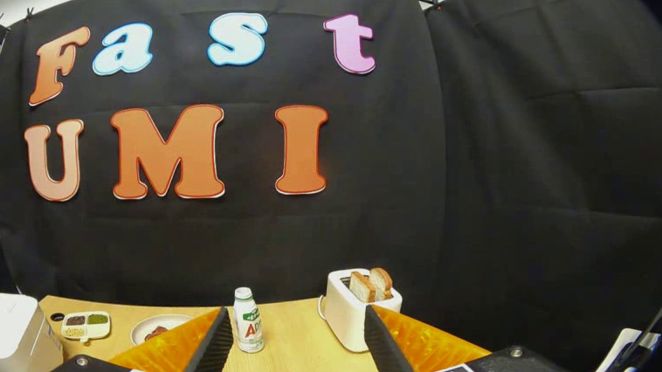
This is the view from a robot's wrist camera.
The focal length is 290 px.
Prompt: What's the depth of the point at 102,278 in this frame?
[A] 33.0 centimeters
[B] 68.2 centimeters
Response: [B]

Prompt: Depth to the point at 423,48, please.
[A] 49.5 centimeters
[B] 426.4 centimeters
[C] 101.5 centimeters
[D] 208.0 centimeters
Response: [C]

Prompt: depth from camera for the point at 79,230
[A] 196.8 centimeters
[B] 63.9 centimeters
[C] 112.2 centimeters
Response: [B]

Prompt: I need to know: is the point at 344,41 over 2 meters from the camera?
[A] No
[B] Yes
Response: [A]

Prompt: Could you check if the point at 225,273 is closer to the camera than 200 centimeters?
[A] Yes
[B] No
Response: [A]

